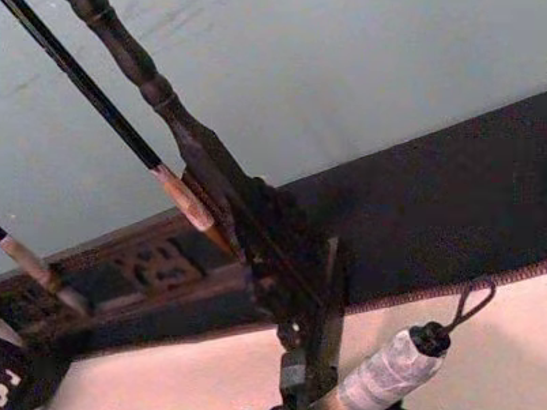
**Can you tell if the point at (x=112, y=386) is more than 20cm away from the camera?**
yes

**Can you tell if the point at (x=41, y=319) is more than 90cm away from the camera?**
no

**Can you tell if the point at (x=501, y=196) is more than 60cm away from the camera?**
no

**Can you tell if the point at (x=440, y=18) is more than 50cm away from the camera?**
no

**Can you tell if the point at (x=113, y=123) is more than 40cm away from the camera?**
no

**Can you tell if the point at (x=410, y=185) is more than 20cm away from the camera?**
yes

